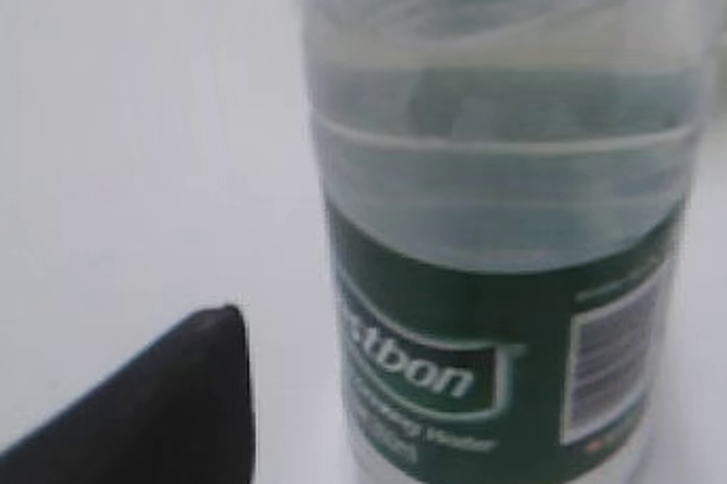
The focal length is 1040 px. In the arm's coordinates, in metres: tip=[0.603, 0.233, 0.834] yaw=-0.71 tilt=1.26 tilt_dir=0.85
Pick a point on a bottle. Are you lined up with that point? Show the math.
Bottle: at (512, 362)
Going straight down, the gripper lands: below the picture
Error right in the picture ~ -0.003 m
Error up in the picture ~ 0.021 m
Picture right, in the arm's axes = (cos(yaw), sin(yaw)) = (cos(-0.71), sin(-0.71)) = (0.758, -0.652)
Picture up, in the arm's axes = (-sin(yaw), cos(yaw)) = (0.652, 0.758)
Move = error right * picture right + error up * picture up = -0.003 * (0.758, -0.652) + 0.021 * (0.652, 0.758) = (0.011, 0.018) m
New position = tip + move = (0.603, 0.233) + (0.011, 0.018) = (0.614, 0.251) m
Distance to move = sqrt(0.011**2 + 0.018**2) = 0.021 m
Lined up (within 0.02 m)? 0.021 >= 0.02, so no
